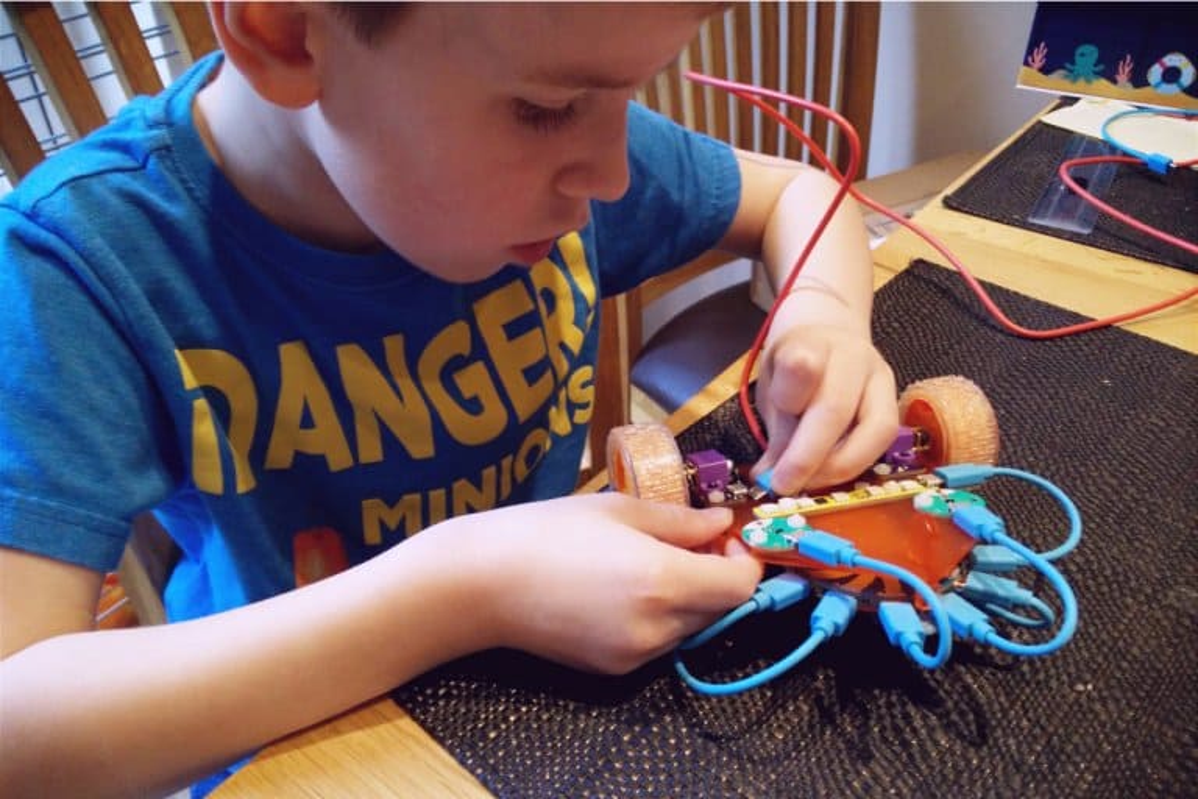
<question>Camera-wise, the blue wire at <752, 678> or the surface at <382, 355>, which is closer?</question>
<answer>blue wire at <752, 678></answer>
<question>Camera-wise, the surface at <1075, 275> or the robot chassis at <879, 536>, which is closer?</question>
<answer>robot chassis at <879, 536></answer>
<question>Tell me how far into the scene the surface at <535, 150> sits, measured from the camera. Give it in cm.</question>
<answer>41.0</answer>
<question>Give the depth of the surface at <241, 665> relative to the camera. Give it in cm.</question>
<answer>40.1</answer>
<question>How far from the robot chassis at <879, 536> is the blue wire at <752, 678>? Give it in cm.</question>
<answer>7.6</answer>
